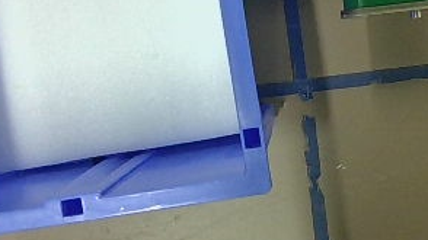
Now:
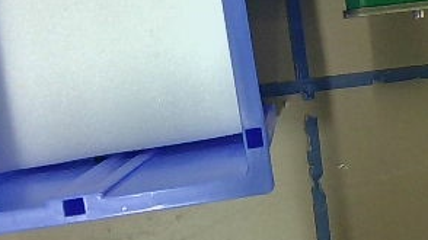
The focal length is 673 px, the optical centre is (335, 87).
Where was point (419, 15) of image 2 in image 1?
[417, 15]
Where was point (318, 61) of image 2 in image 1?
[315, 61]
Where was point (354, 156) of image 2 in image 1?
[352, 156]
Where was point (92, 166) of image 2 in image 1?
[90, 167]
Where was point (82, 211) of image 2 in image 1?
[80, 211]
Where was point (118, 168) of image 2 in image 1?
[116, 168]
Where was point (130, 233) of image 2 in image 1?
[128, 234]
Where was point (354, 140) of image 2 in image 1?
[352, 140]
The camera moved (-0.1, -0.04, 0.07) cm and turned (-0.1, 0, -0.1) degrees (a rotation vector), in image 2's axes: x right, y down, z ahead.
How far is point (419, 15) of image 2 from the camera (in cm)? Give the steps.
Match in image 1: (417, 15)
Lens distortion: small
Corrected for the turn = (417, 15) rotated by (0.1, 0, 0.1) degrees = (417, 14)
Shift in x = 417 − 419 = -2 px, too small to triangulate
Estimated depth ≈ 47.0 cm
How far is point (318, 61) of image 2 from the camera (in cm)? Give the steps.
Match in image 1: (315, 61)
Lens distortion: small
Corrected for the turn = (315, 61) rotated by (0.1, 0, 0.1) degrees = (315, 60)
Shift in x = 315 − 318 = -3 px, too small to triangulate
Estimated depth ≈ 47.3 cm
